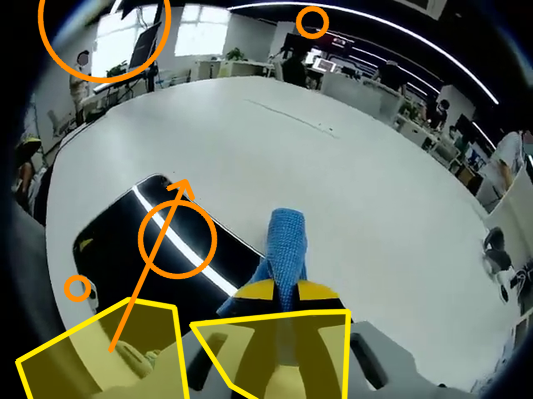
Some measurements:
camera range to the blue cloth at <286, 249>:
11 centimeters
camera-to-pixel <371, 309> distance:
12 centimeters
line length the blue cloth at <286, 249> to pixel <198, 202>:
12 centimeters
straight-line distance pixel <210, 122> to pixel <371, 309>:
39 centimeters
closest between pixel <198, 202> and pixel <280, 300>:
pixel <280, 300>
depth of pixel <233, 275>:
13 centimeters
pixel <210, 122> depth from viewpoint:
31 centimeters
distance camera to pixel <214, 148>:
25 centimeters
